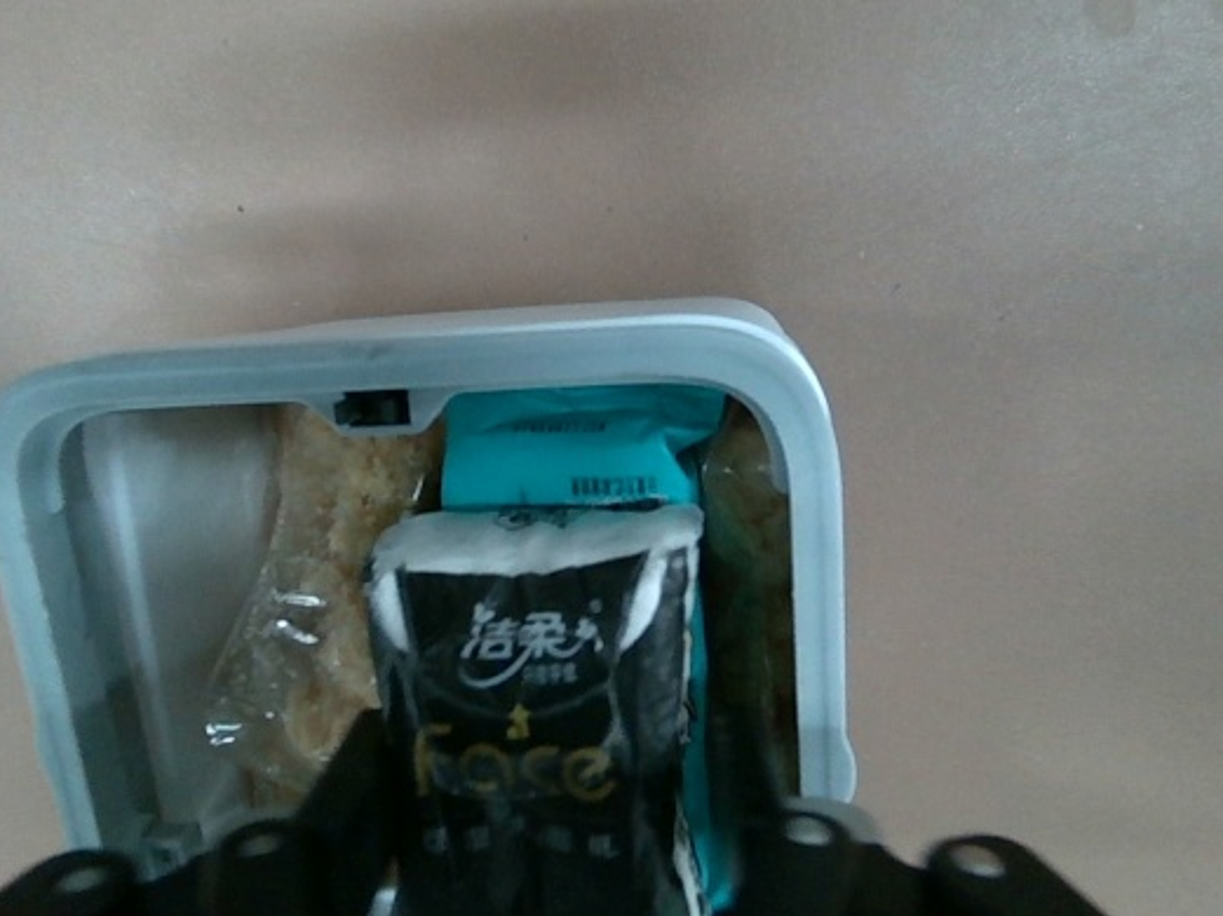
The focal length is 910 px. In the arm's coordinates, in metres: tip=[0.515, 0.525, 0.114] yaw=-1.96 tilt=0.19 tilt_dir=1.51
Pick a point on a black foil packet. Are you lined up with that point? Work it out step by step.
Black foil packet: pixel (536, 755)
Where the gripper would land: (556, 747)
Offset right in the picture: about 0.003 m
Offset up in the picture: about 0.013 m
Picture right, in the arm's axes = (cos(yaw), sin(yaw)) = (cos(-1.96), sin(-1.96)) = (-0.379, -0.925)
Picture up, in the arm's axes = (-sin(yaw), cos(yaw)) = (0.925, -0.379)
Move = offset right * picture right + offset up * picture up = 0.003 * (-0.379, -0.925) + 0.013 * (0.925, -0.379) = (0.011, -0.008) m
Target = tip + move = (0.515, 0.525) + (0.011, -0.008) = (0.526, 0.517) m
Length of the move = sqrt(0.011^2 + (-0.008)^2) = 0.014 m
Lined up (within 0.02 m)? 0.014 < 0.02, so yes
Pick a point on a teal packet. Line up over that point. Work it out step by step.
Teal packet: pixel (564, 461)
Where the gripper would land: (556, 747)
Offset right in the picture: about 0.002 m
Offset up in the picture: about 0.051 m
Picture right, in the arm's axes = (cos(yaw), sin(yaw)) = (cos(-1.96), sin(-1.96)) = (-0.379, -0.925)
Picture up, in the arm's axes = (-sin(yaw), cos(yaw)) = (0.925, -0.379)
Move = offset right * picture right + offset up * picture up = 0.002 * (-0.379, -0.925) + 0.051 * (0.925, -0.379) = (0.046, -0.021) m
Target = tip + move = (0.515, 0.525) + (0.046, -0.021) = (0.561, 0.504) m
Length of the move = sqrt(0.046^2 + (-0.021)^2) = 0.051 m
Lined up already (within 0.02 m)? 0.051 >= 0.02, so no
